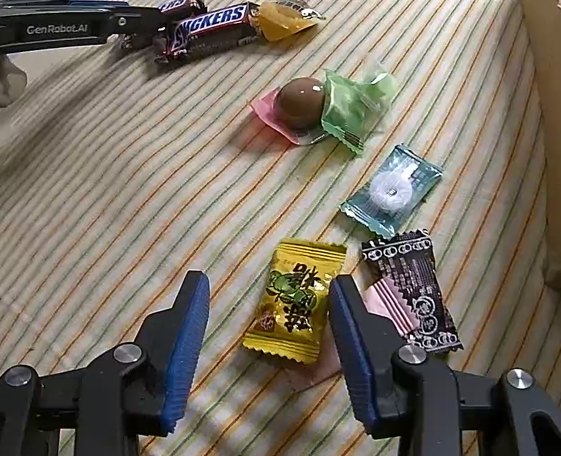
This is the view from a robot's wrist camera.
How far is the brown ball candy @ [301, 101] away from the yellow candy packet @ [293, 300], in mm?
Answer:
92 millimeters
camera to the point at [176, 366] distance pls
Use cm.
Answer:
7.8 centimeters
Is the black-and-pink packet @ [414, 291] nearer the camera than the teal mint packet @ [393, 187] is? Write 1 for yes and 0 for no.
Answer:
1
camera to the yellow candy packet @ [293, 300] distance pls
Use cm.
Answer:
12.7 centimeters
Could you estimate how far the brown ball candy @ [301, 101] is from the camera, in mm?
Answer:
165 millimeters
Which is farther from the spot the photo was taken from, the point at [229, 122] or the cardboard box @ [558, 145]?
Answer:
The point at [229, 122]
